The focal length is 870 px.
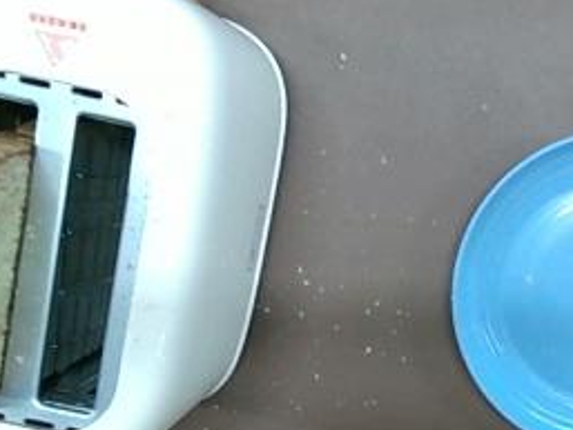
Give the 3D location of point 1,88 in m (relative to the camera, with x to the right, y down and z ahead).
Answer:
(-0.116, -0.051, 0.396)

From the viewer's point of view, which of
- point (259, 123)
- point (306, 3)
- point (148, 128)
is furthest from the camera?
point (306, 3)

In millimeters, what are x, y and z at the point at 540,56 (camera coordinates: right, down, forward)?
(151, -95, 508)

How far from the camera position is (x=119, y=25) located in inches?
15.05

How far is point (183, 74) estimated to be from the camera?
381 mm

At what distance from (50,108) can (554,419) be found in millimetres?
327

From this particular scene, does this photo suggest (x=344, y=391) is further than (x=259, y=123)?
Yes

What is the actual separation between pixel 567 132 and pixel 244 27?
20.1 cm

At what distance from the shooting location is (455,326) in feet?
1.64

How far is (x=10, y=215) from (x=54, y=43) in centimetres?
7.3

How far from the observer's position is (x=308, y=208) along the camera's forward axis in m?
0.54

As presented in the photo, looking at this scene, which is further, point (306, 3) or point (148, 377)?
point (306, 3)

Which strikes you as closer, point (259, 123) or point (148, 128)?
point (148, 128)

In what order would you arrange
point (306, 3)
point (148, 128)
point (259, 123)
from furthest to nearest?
point (306, 3)
point (259, 123)
point (148, 128)

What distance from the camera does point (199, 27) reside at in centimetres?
38.9

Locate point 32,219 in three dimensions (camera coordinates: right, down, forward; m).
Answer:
(-0.106, 0.003, 0.398)

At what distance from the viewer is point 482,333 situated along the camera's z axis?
509 millimetres

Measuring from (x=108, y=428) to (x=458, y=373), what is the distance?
22.8 cm

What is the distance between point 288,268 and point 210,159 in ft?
0.54

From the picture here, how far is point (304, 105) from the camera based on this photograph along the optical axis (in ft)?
1.75

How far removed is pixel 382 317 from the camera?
0.53m

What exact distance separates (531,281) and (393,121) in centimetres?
12.8

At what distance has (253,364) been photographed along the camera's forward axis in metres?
0.55
